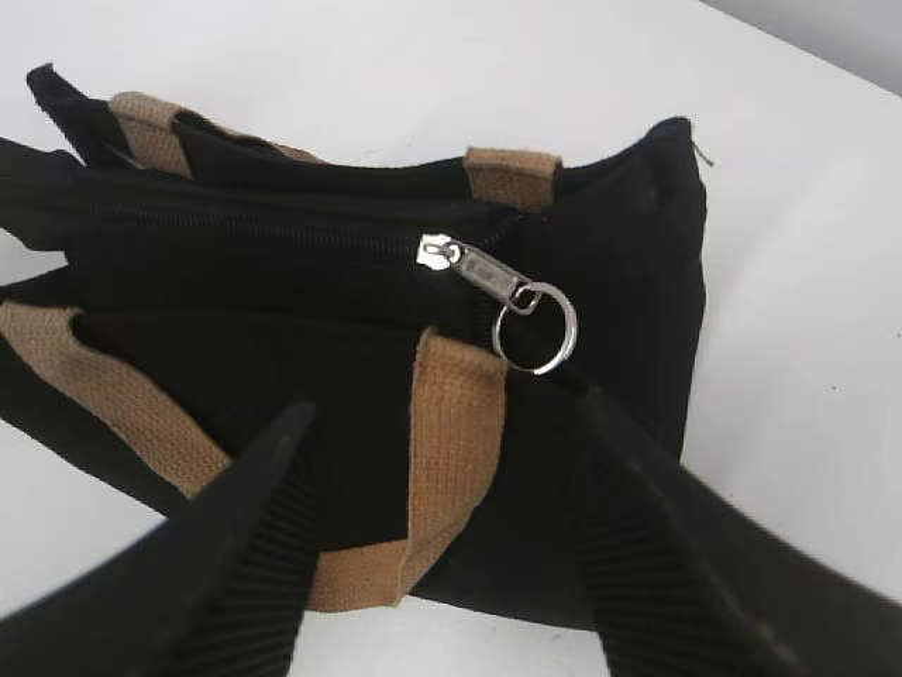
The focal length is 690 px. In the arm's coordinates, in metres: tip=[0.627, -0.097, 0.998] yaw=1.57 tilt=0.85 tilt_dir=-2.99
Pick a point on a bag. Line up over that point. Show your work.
Bag: pixel (282, 254)
Where the gripper would land: (495, 516)
Gap right in the image ≈ -0.044 m
Gap up in the image ≈ 0.057 m
Image right, in the arm's axes = (cos(yaw), sin(yaw)) = (cos(1.57), sin(1.57)) = (0.001, 1.000)
Image up, in the arm's axes = (-sin(yaw), cos(yaw)) = (-1.000, 0.001)
Move = gap right * image right + gap up * image up = -0.044 * (0.001, 1.000) + 0.057 * (-1.000, 0.001) = (-0.057, -0.044) m
Target = tip + move = (0.627, -0.097) + (-0.057, -0.044) = (0.570, -0.141) m
Length of the move = sqrt((-0.057)^2 + (-0.044)^2) = 0.072 m
Lined up already (within 0.02 m)? 0.072 >= 0.02, so no
